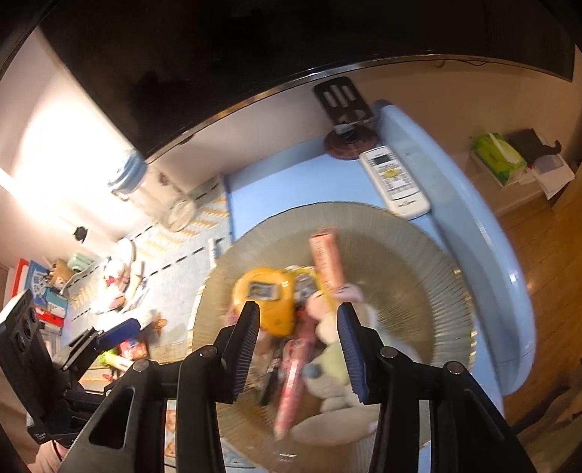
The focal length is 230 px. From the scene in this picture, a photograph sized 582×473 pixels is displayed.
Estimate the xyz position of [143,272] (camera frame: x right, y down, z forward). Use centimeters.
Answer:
(-29.6, 6.8, 39.1)

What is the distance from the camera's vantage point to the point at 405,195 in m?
0.266

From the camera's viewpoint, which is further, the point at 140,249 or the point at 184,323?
the point at 140,249

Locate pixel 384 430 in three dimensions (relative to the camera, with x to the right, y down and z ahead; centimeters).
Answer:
(2.5, 5.3, 4.3)

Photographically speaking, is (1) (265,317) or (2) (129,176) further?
(2) (129,176)

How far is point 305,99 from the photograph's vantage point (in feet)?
1.082

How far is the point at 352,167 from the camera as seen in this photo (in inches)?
13.19

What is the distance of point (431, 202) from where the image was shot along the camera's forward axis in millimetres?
251

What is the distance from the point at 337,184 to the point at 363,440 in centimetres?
31.7

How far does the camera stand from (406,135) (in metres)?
0.246

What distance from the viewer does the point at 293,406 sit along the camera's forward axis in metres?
0.176

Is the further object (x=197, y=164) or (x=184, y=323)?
(x=197, y=164)

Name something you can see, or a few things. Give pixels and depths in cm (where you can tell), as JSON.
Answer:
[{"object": "white remote", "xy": [395, 177], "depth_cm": 28.3}, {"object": "pink pen", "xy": [292, 383], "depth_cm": 18.8}, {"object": "pink box", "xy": [327, 259], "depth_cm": 21.0}, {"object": "glass jar", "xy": [155, 188]}, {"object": "ribbed glass plate", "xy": [406, 263]}, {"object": "yellow tape measure", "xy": [267, 296], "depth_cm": 22.3}]

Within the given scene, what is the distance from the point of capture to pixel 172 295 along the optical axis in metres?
0.336

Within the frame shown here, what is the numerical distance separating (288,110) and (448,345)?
0.386 meters

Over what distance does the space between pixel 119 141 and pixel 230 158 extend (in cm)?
22.0

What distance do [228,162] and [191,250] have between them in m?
0.174

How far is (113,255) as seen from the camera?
420 millimetres
